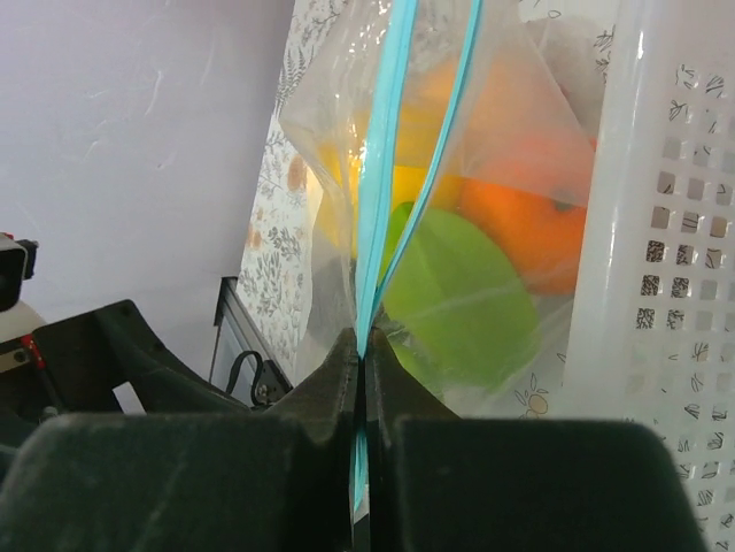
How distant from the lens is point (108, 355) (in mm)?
277

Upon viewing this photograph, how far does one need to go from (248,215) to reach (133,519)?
726mm

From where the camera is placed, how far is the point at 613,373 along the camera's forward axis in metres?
0.137

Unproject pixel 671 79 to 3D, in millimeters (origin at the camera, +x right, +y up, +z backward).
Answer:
(90, 59, -132)

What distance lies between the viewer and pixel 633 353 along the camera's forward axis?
0.456ft

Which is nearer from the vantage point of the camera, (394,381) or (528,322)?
(394,381)

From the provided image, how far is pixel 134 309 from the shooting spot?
0.292 meters

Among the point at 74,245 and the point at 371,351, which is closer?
the point at 371,351

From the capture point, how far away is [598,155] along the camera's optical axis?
137 mm

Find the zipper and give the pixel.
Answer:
(385, 161)

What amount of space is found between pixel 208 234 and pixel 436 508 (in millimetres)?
722

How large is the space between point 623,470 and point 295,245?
53.0 centimetres

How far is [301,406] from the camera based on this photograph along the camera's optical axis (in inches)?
3.28

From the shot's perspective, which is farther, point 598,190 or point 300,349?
point 300,349

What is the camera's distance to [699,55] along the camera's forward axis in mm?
135

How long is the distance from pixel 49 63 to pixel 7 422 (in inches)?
18.91

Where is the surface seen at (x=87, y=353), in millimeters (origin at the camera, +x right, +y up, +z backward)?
(-168, -43, -268)

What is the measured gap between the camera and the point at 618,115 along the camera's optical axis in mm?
133
